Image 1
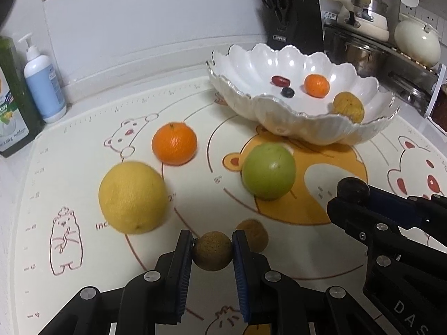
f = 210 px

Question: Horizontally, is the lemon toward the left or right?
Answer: left

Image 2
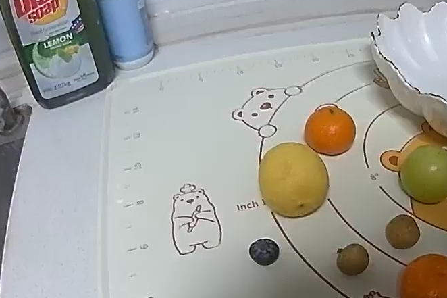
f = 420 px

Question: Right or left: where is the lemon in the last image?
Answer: right

